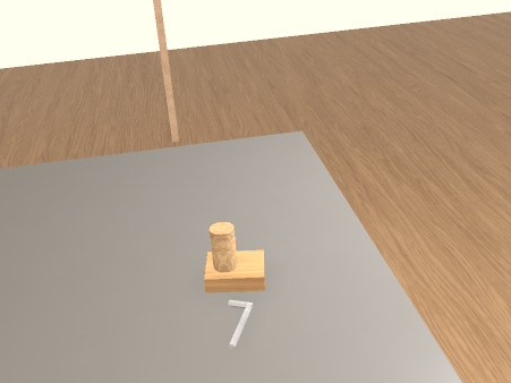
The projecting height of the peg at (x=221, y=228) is 6.4 centimeters.
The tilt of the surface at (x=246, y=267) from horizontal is 0°.
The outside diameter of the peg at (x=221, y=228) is 3.5 centimeters.
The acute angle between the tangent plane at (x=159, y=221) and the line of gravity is 90°.
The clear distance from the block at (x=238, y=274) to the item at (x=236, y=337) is 2.6 centimeters.
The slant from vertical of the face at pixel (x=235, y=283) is 2°.
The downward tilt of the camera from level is 28°.
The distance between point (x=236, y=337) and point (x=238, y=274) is 11.4 centimeters.
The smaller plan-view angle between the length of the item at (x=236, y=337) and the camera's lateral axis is 75°.
